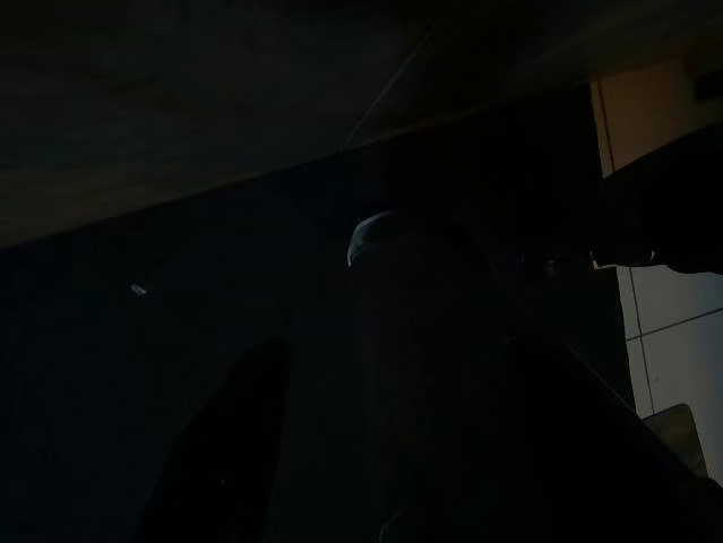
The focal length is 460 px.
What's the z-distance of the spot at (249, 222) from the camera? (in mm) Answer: It's about 581 mm away.
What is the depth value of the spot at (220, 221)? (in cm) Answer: 57.7 cm or so.
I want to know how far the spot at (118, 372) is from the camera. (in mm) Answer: It's 593 mm away.
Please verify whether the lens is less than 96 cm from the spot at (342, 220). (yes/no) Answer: Yes.
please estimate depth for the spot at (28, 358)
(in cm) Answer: 57.8 cm or so.
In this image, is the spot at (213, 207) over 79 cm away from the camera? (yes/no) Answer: No.
